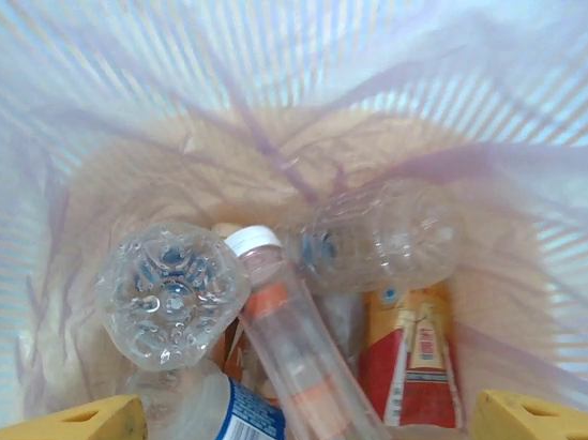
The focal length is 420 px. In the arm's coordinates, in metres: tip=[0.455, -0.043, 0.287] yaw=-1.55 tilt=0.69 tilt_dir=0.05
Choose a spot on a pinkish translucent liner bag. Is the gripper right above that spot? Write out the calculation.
Pinkish translucent liner bag: at (283, 86)
Where the gripper would land: (316, 386)
Error right in the picture ~ -0.010 m
Error up in the picture ~ 0.132 m
Picture right, in the arm's axes = (cos(yaw), sin(yaw)) = (cos(-1.55), sin(-1.55)) = (0.021, -1.000)
Picture up, in the arm's axes = (-sin(yaw), cos(yaw)) = (1.000, 0.021)
Move = error right * picture right + error up * picture up = -0.010 * (0.021, -1.000) + 0.132 * (1.000, 0.021) = (0.132, 0.013) m
Goal = tip + move = (0.455, -0.043) + (0.132, 0.013) = (0.587, -0.030) m
Length of the move = sqrt(0.132**2 + 0.013**2) = 0.133 m
Lined up (within 0.02 m)? 0.133 >= 0.02, so no
